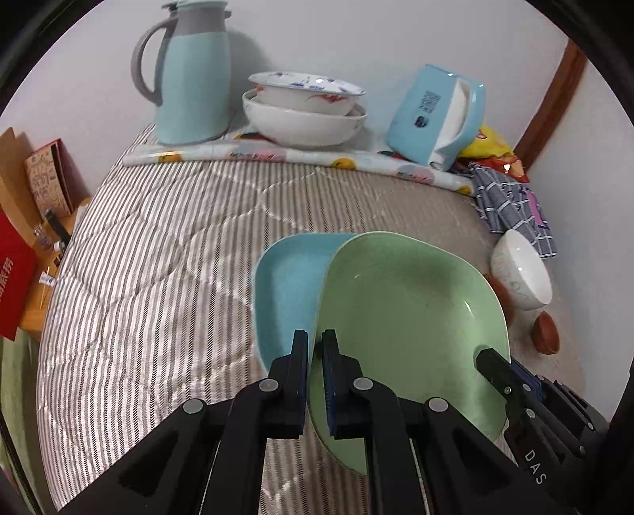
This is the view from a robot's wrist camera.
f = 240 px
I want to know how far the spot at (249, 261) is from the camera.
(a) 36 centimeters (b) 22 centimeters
(b)
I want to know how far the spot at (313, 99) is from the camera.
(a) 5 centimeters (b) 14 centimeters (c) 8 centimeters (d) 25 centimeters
(d)
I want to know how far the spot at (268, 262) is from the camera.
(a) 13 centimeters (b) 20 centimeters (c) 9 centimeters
(b)
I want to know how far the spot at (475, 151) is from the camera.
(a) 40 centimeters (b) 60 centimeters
(a)
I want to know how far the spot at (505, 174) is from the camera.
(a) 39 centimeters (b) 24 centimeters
(a)
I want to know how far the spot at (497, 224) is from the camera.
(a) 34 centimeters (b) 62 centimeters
(a)
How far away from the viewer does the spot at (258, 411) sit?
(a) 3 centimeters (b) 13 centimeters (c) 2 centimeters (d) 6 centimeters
(d)
